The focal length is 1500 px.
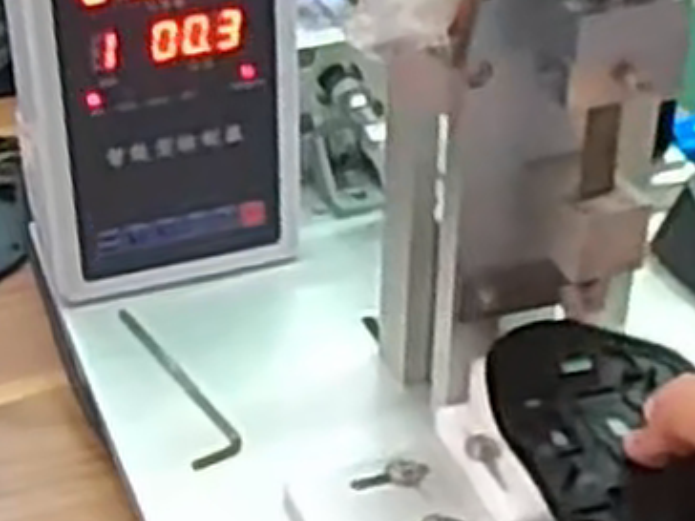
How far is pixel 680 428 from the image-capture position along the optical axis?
45.1 centimetres

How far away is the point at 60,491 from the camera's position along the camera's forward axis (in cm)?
60.9

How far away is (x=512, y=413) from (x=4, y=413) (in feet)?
0.754

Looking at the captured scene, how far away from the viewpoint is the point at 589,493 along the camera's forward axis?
48.3 centimetres

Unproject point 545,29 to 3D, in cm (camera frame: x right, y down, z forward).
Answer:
(6.0, -7.1, 48.3)

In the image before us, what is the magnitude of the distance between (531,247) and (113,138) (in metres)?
0.181

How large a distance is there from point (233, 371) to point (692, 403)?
216 millimetres

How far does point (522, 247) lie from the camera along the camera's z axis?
1.736 ft

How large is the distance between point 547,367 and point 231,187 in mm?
171

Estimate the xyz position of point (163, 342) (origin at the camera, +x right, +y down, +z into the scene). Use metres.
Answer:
(-0.077, 0.034, 0.623)

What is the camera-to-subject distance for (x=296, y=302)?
2.122 ft

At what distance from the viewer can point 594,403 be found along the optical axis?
1.703 feet

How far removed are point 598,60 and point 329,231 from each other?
0.248 m

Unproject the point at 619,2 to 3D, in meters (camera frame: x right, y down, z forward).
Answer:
(0.078, -0.075, 0.459)

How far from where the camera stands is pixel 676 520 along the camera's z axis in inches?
18.58

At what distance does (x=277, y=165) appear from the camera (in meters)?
0.642

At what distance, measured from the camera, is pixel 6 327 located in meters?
0.683

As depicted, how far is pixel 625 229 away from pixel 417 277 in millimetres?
96
